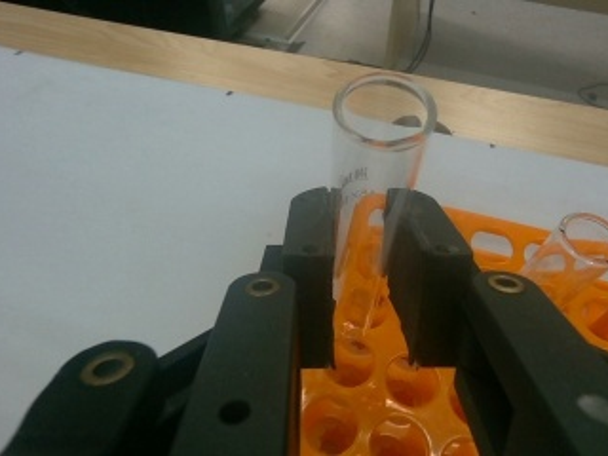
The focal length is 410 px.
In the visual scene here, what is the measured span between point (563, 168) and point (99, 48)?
1.374 ft

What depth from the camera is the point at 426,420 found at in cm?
13.1

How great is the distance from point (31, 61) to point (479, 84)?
147.1cm

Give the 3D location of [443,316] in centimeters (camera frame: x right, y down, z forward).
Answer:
(2.9, 1.8, 8.3)

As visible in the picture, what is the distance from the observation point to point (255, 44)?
1687 millimetres

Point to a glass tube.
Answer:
[375, 181]

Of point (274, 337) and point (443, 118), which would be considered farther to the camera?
point (443, 118)

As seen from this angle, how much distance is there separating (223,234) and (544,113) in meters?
0.283

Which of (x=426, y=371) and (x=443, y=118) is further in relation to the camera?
(x=443, y=118)

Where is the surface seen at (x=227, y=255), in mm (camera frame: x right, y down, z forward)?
(-42, 15, 232)

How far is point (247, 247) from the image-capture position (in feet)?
0.773

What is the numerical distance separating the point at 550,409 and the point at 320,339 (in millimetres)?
47

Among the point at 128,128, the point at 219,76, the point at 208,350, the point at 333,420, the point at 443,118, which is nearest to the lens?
the point at 208,350

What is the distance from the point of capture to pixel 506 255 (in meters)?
0.173

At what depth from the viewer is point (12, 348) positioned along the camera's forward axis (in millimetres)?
203

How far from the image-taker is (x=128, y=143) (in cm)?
29.3

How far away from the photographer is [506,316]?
66 mm

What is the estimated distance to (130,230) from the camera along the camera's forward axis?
9.65 inches
